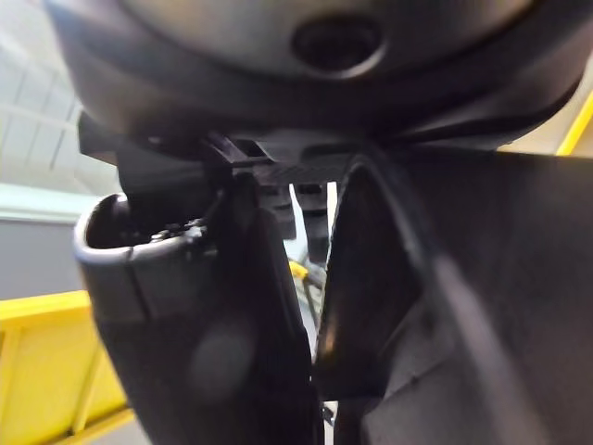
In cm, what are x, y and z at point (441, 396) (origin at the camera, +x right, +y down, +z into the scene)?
(3.9, 4.7, 7.8)

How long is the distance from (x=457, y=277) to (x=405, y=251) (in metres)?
0.01

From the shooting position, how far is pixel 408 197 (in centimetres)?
7.8

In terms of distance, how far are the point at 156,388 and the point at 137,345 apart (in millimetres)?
13

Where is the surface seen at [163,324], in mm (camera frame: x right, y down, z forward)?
(-30, 21, 60)

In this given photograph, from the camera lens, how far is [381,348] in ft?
0.33

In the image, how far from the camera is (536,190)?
0.245 ft

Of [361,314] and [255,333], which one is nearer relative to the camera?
[255,333]

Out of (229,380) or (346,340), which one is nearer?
(229,380)

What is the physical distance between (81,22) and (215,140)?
30 millimetres

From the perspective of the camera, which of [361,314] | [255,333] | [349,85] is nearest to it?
[349,85]

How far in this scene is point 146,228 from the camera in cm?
7.1

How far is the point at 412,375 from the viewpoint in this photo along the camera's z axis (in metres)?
0.09

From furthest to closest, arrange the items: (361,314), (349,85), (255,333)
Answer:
(361,314)
(255,333)
(349,85)

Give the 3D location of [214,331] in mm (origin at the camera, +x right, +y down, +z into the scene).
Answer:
(-21, 25, 67)

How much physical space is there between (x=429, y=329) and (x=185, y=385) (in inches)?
2.58

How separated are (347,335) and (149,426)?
0.225 feet

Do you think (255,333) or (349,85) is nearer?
(349,85)

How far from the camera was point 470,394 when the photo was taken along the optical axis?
6.8 cm

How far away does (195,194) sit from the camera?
72 millimetres

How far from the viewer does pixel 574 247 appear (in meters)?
0.07

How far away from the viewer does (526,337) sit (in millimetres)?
65

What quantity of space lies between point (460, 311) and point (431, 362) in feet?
0.07
